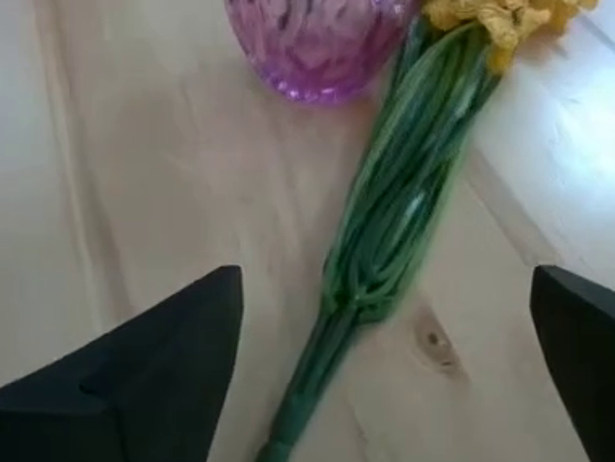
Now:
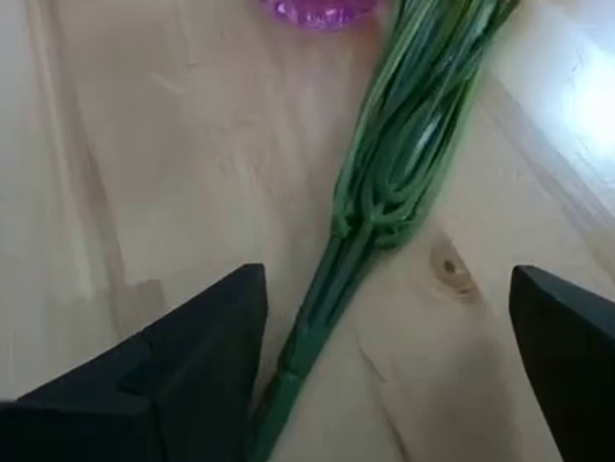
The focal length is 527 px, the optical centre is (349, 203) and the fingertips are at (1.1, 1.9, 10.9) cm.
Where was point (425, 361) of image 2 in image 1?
[409, 430]
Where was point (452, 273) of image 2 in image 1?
[435, 345]
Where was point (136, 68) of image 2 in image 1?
[149, 148]
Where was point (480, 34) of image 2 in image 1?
[463, 114]
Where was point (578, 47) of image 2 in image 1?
[557, 120]
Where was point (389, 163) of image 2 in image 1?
[374, 243]
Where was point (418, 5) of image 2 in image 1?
[407, 85]
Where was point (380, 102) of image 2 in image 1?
[368, 181]
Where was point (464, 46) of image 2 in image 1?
[447, 126]
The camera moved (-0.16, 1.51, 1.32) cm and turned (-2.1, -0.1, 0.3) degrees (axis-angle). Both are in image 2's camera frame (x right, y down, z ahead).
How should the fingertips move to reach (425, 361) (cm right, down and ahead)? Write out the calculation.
In image 1: (409, 430)
Lens distortion: small
Corrected for the turn = (409, 430) rotated by (2.1, 0.1, -0.3) degrees = (410, 407)
Shift in y = 407 - 361 = 46 px
Pixels from centre = 407 - 203 = 204 px
Depth = (focal length * move down - pixels from centre * move ahead) / shift = (527 * 1.51 - 204 * 1.32) / 46 = (795.77 - 269.28) / 46 = 526.49 / 46 = 11.4 cm
Right of the camera = (x - centre x) * depth / focal length = (425 - 349) * 11.4 / 527 = 1.6 cm
Down from the camera = (y - centre y) * depth / focal length = (361 - 203) * 11.4 / 527 = 3.4 cm
Offset = (right, down, depth) - fingertips = (1.6, 3.4, 11.4) - (1.1, 1.9, 10.9) = (0.5, 1.5, 0.5) cm
Between the fingers? maybe
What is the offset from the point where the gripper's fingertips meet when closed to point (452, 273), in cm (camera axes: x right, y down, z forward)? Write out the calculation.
In image 1: (435, 345)
Lens distortion: small
Corrected for the turn = (435, 345) rotated by (2.1, 0.1, -0.3) degrees = (436, 324)
Shift in y = 324 - 273 = 51 px
Pixels from centre = 324 - 203 = 121 px
Depth = (focal length * move down - pixels from centre * move ahead) / shift = (527 * 1.51 - 121 * 1.32) / 51 = (795.77 - 159.72) / 51 = 636.05 / 51 = 12.5 cm
Right of the camera = (x - centre x) * depth / focal length = (452 - 349) * 12.5 / 527 = 2.4 cm
Down from the camera = (y - centre y) * depth / focal length = (273 - 203) * 12.5 / 527 = 1.7 cm
Offset = (right, down, depth) - fingertips = (2.4, 1.7, 12.5) - (1.1, 1.9, 10.9) = (1.3, -0.2, 1.6) cm
Between the fingers? no
